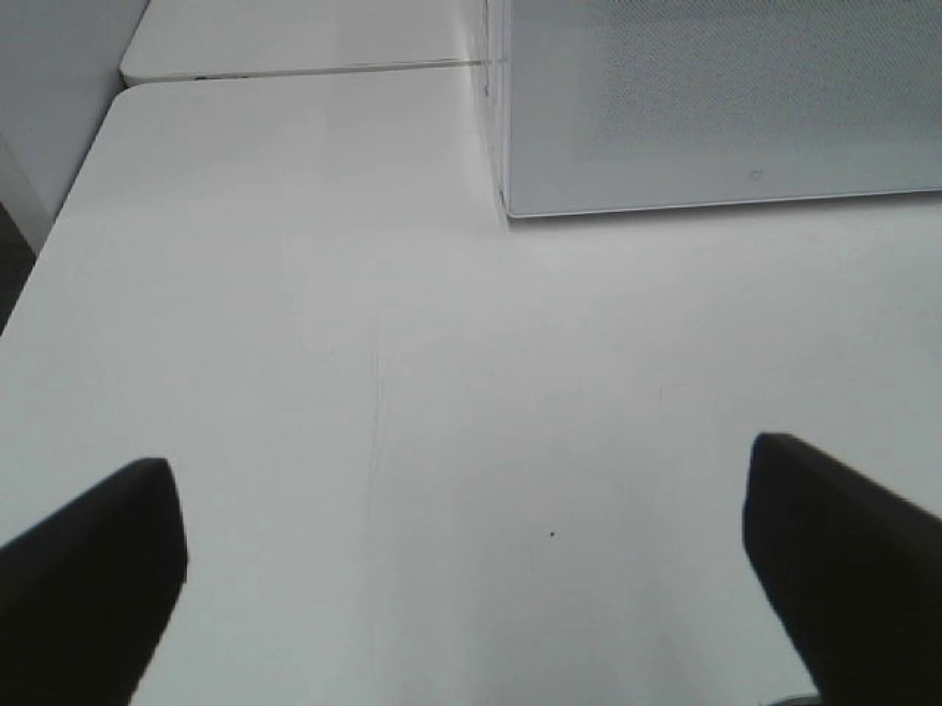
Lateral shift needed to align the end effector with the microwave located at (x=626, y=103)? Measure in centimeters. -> 10.5 centimeters to the right.
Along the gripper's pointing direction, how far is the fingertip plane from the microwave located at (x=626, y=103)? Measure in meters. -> Approx. 0.375 meters.
